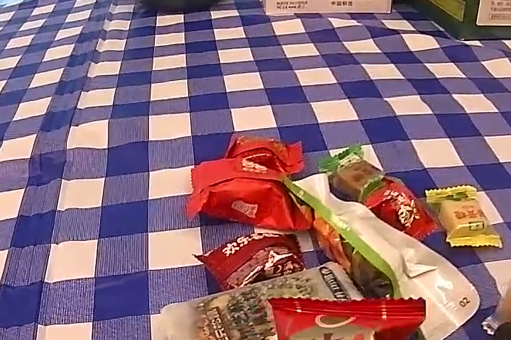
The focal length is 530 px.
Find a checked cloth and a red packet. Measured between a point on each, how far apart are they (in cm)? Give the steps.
Checked cloth: pixel (12, 239), depth: about 25.8 cm
Red packet: pixel (229, 188), depth: about 26.5 cm
Difference across the image: about 12.9 cm
Depth difference = 26.5 - 25.8 = 0.7 cm
Total distance = sqrt(difference across the image^2 + depth difference^2) = sqrt(12.9^2 + 0.7^2) = 12.9 cm
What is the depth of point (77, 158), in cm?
31.0
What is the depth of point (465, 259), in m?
0.270
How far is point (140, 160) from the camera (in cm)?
31.3
